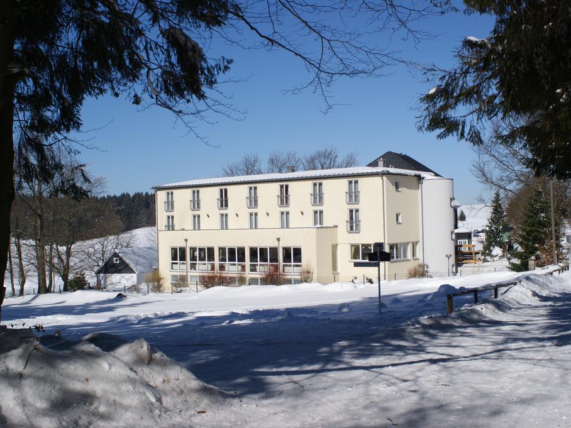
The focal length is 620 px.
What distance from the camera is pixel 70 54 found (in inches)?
361

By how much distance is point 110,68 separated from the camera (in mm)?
9323

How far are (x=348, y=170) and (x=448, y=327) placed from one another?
121ft

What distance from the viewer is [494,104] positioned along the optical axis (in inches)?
395

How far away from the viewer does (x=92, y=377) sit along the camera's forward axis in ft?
18.7

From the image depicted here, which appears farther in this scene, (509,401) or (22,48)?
(22,48)

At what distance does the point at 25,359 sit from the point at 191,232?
4564 centimetres

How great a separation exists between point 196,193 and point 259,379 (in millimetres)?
47722

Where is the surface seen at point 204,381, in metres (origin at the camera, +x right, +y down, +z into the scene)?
(-0.94, 1.92, 7.10)

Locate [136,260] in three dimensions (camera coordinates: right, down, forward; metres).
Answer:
(-14.44, 4.50, 59.66)

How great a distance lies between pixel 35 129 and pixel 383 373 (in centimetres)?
650

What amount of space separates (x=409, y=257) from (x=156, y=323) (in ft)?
113

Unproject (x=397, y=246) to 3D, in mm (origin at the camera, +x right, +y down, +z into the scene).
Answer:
(8611, 2524, 47643)

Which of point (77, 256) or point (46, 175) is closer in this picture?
point (46, 175)

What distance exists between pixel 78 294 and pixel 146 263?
26.8 metres

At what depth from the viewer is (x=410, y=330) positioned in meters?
12.0

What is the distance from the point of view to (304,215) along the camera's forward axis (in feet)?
161

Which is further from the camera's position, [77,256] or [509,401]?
[77,256]

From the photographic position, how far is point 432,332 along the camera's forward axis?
39.2ft

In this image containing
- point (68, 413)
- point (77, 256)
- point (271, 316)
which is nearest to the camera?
point (68, 413)

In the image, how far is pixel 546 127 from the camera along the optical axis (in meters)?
8.59

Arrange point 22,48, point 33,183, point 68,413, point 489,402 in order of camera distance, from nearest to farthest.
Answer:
point 68,413 → point 489,402 → point 22,48 → point 33,183

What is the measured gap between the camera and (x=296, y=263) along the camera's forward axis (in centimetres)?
4569
